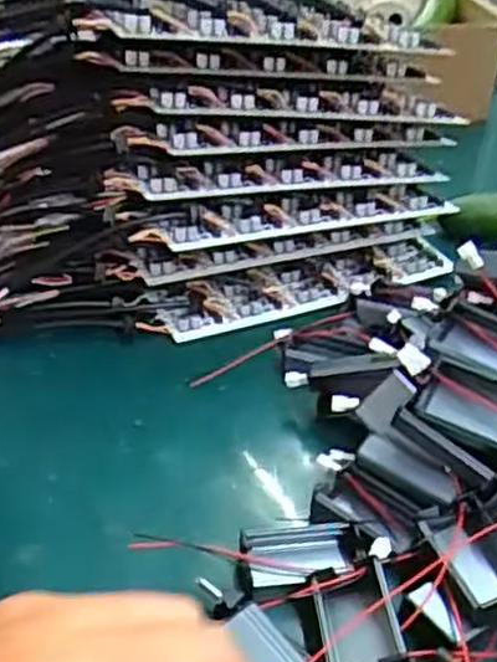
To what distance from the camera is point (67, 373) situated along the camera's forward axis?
45.2 cm

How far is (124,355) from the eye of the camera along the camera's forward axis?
0.467m

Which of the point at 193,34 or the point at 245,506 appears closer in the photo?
the point at 245,506

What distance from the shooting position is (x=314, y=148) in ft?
1.675

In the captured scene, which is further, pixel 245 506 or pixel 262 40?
pixel 262 40

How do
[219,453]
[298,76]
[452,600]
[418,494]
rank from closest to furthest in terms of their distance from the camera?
[452,600], [418,494], [219,453], [298,76]

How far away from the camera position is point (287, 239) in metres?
0.515

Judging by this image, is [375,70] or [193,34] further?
[375,70]

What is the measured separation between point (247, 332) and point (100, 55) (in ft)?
0.582

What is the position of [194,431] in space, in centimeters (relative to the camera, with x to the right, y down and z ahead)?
(-2.9, 5.4, 42.4)

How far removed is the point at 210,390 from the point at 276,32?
0.205 meters

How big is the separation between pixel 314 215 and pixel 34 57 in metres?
0.186

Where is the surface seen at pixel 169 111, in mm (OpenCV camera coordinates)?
(-45, -123, 467)

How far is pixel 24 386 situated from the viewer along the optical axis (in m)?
0.446

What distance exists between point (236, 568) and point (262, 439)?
9.4 cm

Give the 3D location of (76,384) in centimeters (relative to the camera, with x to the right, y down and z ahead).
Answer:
(-9.6, 3.0, 44.5)

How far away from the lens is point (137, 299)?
49.4 cm

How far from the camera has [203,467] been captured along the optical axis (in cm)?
39.9

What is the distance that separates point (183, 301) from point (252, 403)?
92mm

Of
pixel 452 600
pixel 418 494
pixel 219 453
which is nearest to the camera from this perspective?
pixel 452 600

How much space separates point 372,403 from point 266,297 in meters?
0.143

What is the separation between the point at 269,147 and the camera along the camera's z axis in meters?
0.495

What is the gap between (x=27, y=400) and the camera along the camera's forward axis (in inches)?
17.14
